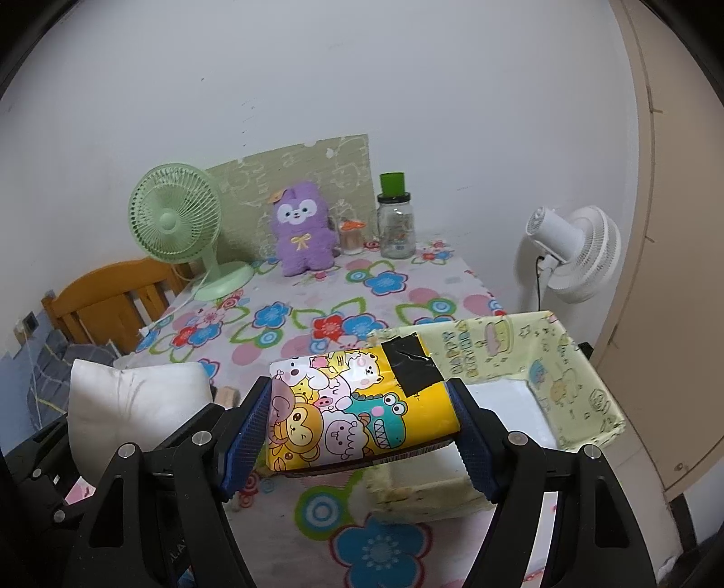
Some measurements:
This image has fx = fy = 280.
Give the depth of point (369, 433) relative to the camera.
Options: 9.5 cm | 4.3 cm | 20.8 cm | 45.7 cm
9.5 cm

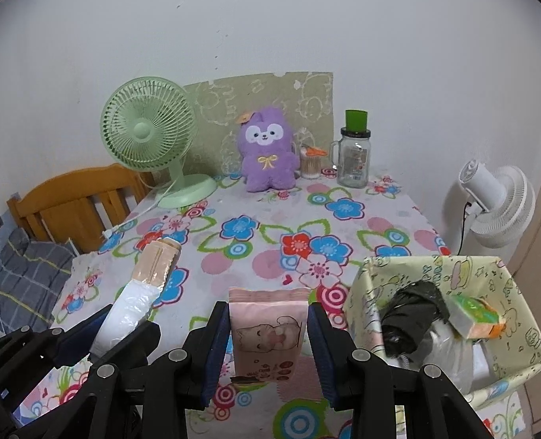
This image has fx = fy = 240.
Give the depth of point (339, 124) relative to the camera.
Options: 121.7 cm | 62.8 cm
62.8 cm

